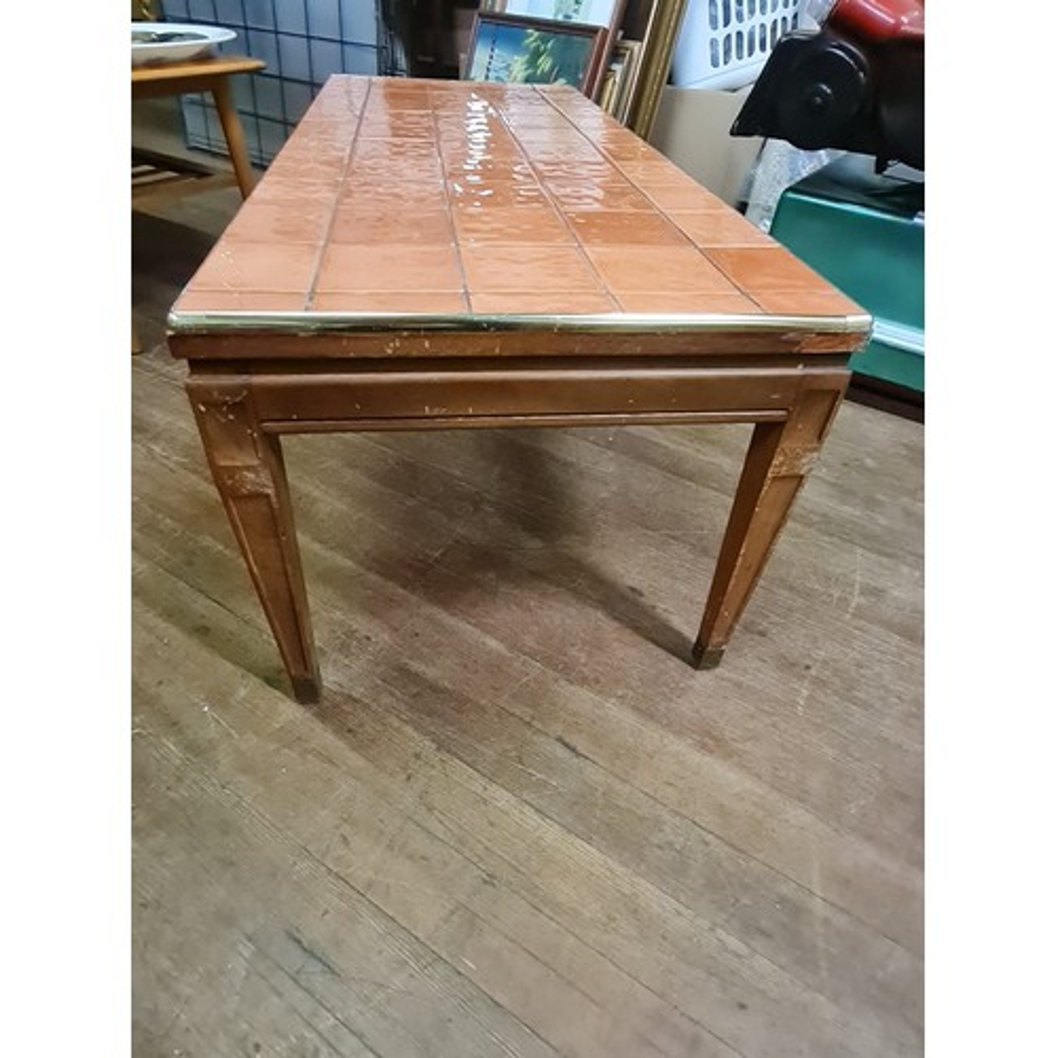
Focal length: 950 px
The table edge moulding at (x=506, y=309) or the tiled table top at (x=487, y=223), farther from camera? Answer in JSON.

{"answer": "tiled table top"}

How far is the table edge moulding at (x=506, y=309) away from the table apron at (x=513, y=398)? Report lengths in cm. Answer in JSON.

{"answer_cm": 6}

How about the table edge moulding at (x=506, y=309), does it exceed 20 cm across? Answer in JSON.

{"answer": true}

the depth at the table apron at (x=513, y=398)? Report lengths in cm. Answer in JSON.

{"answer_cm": 67}

